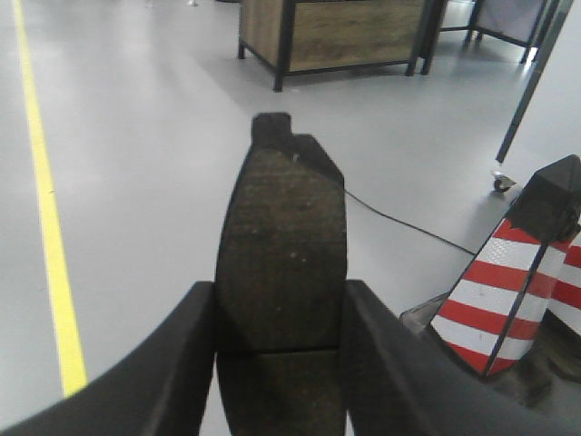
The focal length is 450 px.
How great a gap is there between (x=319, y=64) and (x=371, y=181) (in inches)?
44.93

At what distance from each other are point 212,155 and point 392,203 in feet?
2.814

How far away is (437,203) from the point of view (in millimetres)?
1970

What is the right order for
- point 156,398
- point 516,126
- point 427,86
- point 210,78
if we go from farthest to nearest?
point 427,86
point 210,78
point 516,126
point 156,398

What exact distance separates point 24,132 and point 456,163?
6.964 ft

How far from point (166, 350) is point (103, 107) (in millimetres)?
2594

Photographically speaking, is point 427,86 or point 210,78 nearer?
point 210,78

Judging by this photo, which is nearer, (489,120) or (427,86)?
(489,120)

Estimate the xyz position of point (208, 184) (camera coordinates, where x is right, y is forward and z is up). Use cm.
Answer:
(-30.6, 192.1, 5.7)

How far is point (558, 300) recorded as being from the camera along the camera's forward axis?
1340 mm

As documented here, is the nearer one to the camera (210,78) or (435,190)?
(435,190)

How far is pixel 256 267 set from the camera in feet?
0.364

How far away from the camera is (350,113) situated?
8.772ft

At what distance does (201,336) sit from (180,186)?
1.838 metres

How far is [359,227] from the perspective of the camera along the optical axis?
1777mm

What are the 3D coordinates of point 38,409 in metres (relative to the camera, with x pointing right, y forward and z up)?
(-0.570, 1.065, -0.500)

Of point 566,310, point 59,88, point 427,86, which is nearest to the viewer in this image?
point 566,310

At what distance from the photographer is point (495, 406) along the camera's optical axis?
67 mm

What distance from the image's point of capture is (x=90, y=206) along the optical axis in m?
1.734

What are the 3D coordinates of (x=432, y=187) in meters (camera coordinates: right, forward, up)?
(0.705, 2.068, 0.049)

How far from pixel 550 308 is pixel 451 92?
6.803ft

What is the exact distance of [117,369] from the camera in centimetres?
7.8

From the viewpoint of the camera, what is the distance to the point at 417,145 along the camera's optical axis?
2407 mm
